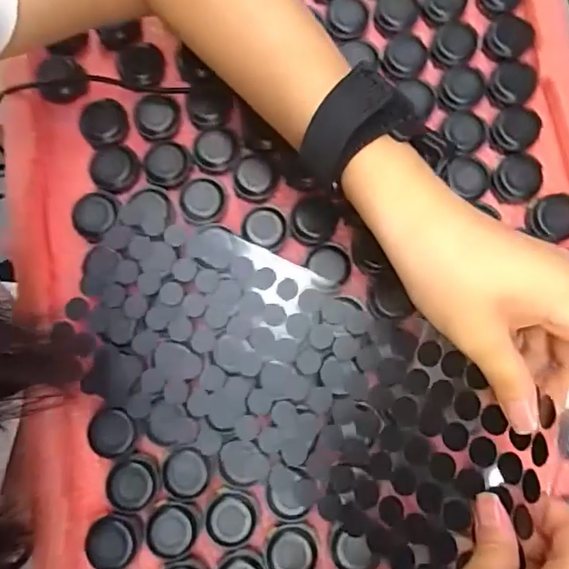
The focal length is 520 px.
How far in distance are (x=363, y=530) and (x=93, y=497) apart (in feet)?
0.498

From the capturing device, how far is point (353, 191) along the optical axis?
222mm

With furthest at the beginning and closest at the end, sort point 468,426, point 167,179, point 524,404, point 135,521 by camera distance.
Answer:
point 167,179
point 135,521
point 468,426
point 524,404

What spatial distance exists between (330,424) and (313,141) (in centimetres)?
15.3

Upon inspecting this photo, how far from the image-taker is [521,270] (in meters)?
0.196

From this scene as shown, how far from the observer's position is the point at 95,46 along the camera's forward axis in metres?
0.336

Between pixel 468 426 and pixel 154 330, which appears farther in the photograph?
pixel 154 330

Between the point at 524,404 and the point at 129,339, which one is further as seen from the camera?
the point at 129,339

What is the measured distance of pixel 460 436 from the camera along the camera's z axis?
0.824 ft

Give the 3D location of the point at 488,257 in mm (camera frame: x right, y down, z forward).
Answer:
(79, -10, 200)

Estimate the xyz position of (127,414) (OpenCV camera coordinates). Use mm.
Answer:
(-88, 73, 293)

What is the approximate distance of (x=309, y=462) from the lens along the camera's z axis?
11.28 inches

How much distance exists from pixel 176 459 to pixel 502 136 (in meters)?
0.270

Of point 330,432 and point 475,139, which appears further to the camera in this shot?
point 475,139

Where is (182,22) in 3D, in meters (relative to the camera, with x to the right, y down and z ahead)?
(-0.051, -0.131, 0.259)

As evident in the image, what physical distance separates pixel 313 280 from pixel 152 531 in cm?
16.2

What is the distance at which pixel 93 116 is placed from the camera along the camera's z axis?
32.8 cm

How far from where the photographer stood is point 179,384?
294mm

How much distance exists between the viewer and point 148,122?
0.323 meters

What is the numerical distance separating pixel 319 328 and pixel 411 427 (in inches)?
2.89

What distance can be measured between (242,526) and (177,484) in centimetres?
4.2

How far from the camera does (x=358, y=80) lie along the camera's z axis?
0.219 metres

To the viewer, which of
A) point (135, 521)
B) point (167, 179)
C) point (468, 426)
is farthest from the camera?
point (167, 179)
